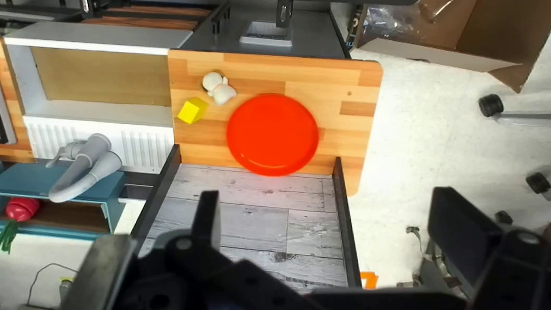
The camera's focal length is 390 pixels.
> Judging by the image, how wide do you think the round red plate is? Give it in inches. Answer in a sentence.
It measures about 7.2 inches.
